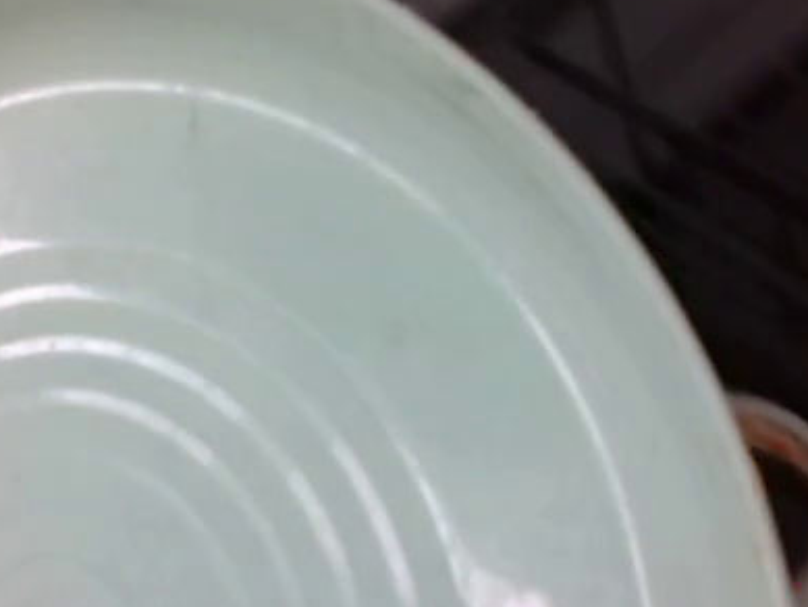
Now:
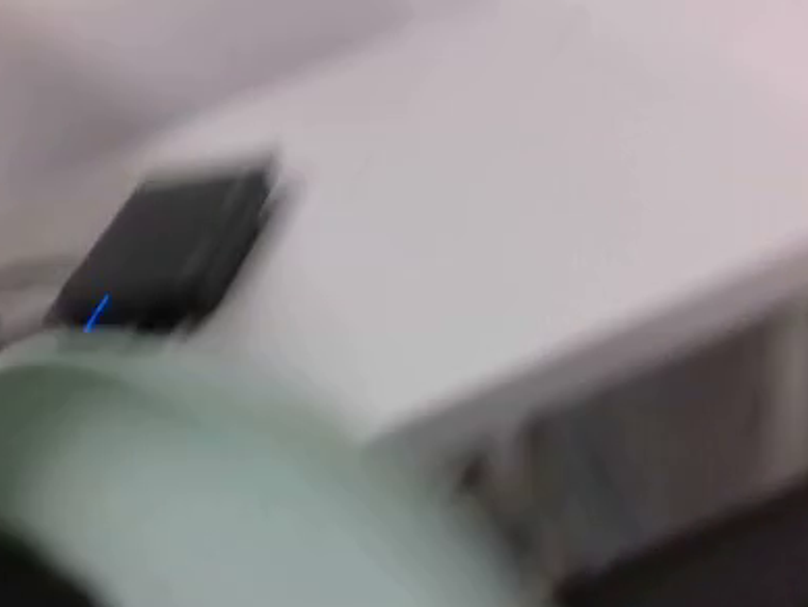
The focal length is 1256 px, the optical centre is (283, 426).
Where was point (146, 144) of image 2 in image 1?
out of view
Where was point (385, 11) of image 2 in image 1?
out of view
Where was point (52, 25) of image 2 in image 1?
out of view
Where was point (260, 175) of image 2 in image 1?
out of view
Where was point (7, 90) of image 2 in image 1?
out of view
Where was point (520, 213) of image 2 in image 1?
out of view
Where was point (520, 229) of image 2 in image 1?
out of view
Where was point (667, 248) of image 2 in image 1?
out of view
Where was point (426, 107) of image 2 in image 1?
out of view
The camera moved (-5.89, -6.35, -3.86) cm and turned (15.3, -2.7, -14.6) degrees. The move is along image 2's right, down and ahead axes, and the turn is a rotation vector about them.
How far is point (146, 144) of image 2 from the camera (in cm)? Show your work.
Same point in image 1: out of view, so can't triangulate
Depth by eye ≈ 115.8 cm
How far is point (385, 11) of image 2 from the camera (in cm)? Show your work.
Same point in image 1: out of view, so can't triangulate
Depth by eye ≈ 128.1 cm
